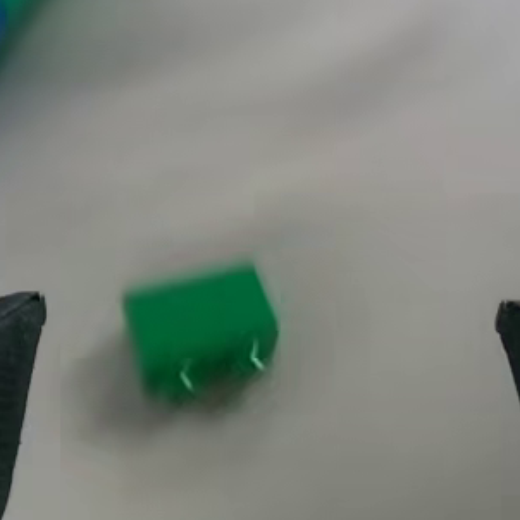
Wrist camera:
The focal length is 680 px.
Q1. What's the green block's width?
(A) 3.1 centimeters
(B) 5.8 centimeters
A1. A

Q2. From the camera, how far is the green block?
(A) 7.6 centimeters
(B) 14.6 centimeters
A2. B

